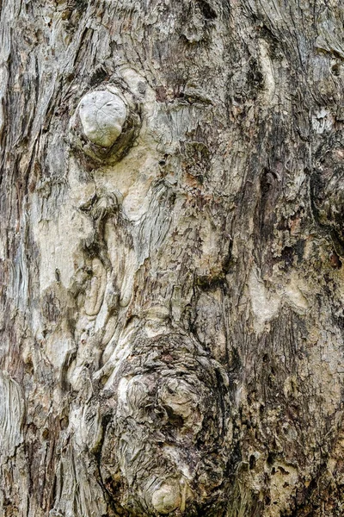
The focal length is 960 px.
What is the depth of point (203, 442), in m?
1.349
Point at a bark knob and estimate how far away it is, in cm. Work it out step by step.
Pixel: (102, 117)
Edges: (101, 90), (104, 146)
Span in pixels = sqrt((104 - 101)**2 + (146 - 90)**2) = 56 px
Actual span ~ 8.3 cm
Depth = focal length * actual span / span in pixels = 960 * 8.3 / 56 = 142.3 cm
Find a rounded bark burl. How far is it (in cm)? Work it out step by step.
Pixel: (105, 125)
Edges: (86, 166), (125, 86)
Span in pixels = sqrt((125 - 86)**2 + (166 - 86)**2) = 89 px
Actual span ~ 13.4 cm
Depth = focal length * actual span / span in pixels = 960 * 13.4 / 89 = 144.5 cm
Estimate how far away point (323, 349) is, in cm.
144.3
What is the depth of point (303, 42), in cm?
152.1
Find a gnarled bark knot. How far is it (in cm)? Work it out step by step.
Pixel: (166, 426)
Edges: (162, 513), (171, 333)
Span in pixels = sqrt((171 - 162)**2 + (513 - 333)**2) = 180 px
Actual span ~ 25.2 cm
Depth = focal length * actual span / span in pixels = 960 * 25.2 / 180 = 134.4 cm
